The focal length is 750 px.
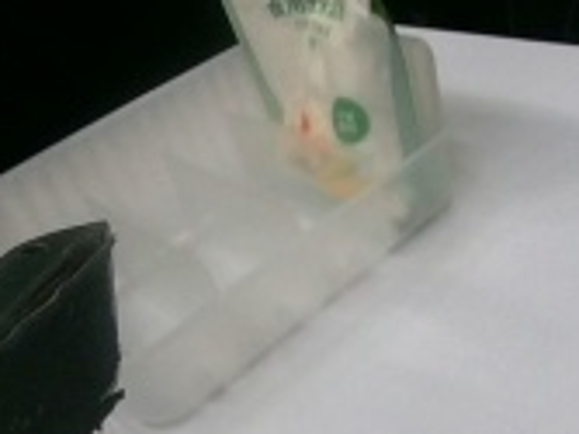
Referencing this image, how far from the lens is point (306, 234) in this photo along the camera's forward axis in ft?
1.14

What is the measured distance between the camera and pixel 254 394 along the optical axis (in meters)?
0.35

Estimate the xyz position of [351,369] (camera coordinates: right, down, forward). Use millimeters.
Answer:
(29, 70, 342)

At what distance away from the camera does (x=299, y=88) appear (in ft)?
1.38

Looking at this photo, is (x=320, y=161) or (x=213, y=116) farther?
(x=213, y=116)

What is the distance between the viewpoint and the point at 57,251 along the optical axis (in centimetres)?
8.5

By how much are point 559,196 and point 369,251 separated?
11.1 centimetres

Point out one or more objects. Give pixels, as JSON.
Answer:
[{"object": "long translucent plastic tray", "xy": [188, 227]}]

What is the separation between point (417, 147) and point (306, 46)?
81 millimetres

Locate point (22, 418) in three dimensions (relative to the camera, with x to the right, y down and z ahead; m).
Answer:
(-0.025, 0.019, 0.071)

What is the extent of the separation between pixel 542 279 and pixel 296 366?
0.12 meters

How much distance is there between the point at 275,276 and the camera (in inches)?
13.56

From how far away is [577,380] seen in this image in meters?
0.30

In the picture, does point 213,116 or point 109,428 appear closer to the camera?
point 109,428

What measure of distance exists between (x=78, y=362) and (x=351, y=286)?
1.028ft

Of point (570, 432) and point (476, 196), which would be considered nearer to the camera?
point (570, 432)

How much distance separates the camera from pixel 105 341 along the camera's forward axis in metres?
0.09

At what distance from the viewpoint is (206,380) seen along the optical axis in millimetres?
342
